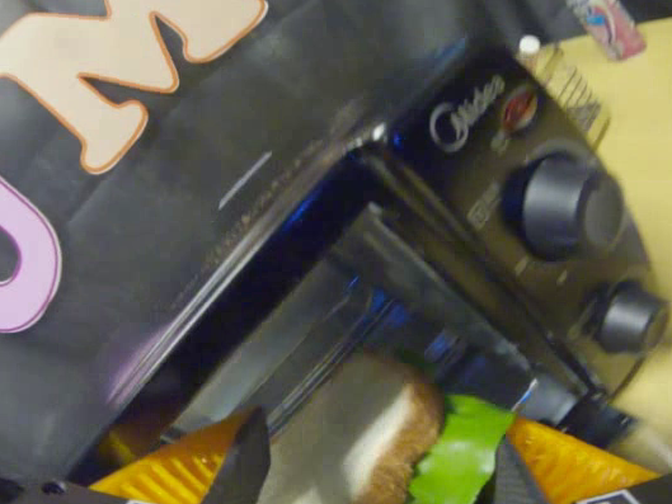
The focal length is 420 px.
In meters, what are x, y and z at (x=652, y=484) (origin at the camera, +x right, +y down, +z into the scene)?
(0.066, 0.059, 0.056)

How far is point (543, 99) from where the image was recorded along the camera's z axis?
0.105 metres

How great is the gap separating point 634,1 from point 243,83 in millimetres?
822

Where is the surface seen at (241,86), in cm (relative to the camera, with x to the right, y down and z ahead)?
(-14.0, -27.1, 54.7)

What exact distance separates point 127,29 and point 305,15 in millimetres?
272

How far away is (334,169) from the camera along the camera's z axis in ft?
0.312

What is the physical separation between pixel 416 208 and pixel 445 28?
2.313 feet

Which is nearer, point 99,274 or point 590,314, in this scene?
point 590,314

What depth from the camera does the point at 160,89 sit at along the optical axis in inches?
20.01

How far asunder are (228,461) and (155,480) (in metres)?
0.022

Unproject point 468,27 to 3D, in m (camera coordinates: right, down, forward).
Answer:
(0.235, -0.479, 0.636)

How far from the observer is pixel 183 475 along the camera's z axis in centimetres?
8.6

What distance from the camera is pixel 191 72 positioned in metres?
0.517

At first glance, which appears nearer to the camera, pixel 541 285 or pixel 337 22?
pixel 541 285

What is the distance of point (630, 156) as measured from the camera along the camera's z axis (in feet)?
0.890

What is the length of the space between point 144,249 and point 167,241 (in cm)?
3.7

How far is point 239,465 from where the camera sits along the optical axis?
9.9 centimetres

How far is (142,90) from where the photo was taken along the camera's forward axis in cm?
49.9

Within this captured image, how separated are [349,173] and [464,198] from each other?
3.0cm

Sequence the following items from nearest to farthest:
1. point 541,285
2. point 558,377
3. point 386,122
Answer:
point 386,122
point 541,285
point 558,377

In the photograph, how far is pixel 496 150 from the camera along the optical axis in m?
0.102

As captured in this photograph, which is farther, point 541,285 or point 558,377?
point 558,377

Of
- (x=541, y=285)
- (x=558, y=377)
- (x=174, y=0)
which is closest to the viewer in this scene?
(x=541, y=285)
